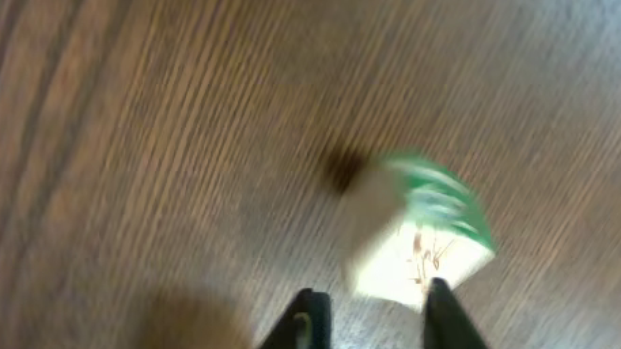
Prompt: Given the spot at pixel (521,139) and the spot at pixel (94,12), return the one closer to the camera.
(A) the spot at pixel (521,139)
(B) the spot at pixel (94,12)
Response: (B) the spot at pixel (94,12)

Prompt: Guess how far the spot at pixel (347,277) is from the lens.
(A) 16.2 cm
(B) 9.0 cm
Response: (A) 16.2 cm

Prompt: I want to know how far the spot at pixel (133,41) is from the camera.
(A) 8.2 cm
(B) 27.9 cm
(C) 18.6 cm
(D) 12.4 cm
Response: (D) 12.4 cm

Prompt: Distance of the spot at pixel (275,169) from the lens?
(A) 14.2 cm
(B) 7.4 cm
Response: (A) 14.2 cm

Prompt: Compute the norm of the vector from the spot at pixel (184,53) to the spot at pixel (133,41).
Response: 1.3 cm

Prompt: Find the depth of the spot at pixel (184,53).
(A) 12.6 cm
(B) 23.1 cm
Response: (A) 12.6 cm

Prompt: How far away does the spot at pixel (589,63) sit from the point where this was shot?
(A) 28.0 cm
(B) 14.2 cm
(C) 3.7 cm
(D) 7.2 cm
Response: (B) 14.2 cm

